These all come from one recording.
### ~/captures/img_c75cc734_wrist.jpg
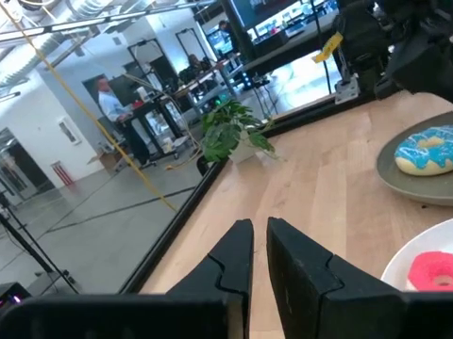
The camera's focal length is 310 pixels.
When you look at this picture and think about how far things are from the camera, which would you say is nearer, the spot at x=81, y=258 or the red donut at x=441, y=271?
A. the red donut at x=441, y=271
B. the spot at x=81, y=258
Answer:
A
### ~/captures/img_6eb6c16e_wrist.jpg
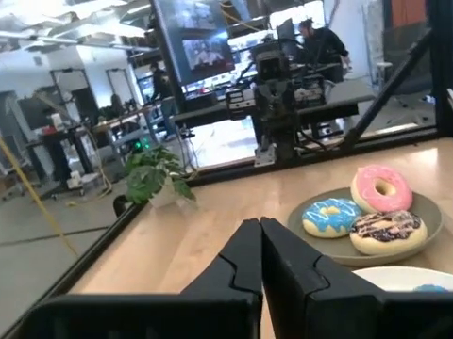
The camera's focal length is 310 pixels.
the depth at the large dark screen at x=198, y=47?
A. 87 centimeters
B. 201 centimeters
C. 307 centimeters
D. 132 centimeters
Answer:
D
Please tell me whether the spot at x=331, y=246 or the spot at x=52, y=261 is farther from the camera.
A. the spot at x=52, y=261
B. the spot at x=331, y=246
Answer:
A
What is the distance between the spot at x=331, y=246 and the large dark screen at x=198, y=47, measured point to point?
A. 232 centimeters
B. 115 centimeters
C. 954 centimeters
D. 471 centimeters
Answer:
B
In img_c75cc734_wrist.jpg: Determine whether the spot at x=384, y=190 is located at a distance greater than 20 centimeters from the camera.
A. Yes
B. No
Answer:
A
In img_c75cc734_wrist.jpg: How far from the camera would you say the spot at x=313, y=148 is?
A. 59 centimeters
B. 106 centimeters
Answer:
A
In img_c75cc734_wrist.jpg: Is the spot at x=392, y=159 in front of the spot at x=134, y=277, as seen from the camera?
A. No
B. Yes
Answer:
B
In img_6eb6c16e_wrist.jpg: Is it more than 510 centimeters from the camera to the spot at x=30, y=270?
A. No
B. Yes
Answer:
A
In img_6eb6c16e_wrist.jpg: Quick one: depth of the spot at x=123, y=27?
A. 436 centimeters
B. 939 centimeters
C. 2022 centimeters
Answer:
A
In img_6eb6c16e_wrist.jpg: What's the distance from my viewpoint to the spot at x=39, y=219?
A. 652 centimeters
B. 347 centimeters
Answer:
B
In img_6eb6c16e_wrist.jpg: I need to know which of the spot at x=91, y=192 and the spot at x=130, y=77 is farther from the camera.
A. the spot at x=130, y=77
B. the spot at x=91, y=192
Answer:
A
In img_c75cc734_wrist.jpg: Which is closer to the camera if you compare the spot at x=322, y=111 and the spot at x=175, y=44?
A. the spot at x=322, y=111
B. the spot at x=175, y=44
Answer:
A
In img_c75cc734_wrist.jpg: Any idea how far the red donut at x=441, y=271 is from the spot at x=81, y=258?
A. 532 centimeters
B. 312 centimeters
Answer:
B
